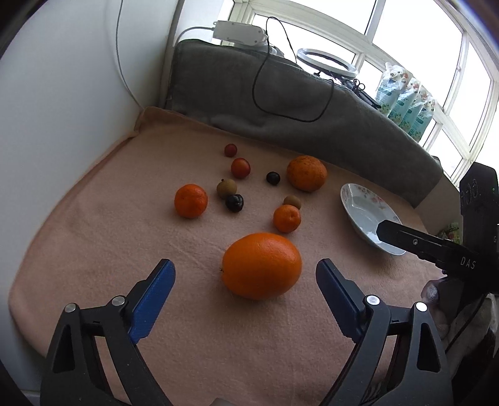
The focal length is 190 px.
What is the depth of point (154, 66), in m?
0.279
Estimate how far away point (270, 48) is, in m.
0.293
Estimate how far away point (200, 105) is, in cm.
37.0
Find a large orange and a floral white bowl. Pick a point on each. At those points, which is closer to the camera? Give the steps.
Large orange: pixel (262, 265), depth: about 14.9 cm
Floral white bowl: pixel (352, 200), depth: about 34.3 cm
Depths: 14.9 < 34.3
Closer: large orange
